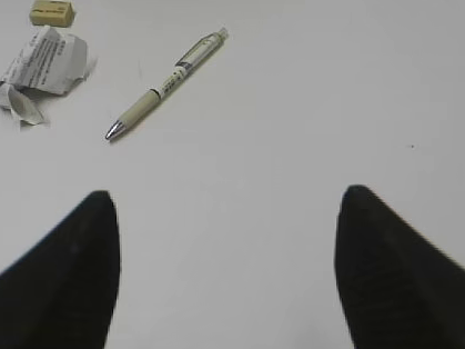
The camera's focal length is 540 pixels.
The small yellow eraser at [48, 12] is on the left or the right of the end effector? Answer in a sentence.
To reach the small yellow eraser at [48, 12], the hand has to go left.
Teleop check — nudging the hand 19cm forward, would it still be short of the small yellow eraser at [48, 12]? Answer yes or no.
Yes
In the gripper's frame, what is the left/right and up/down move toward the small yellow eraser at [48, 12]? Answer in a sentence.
The in-plane displacement from the gripper axis to the small yellow eraser at [48, 12] amounts to 15.2cm left and 4.0cm down.
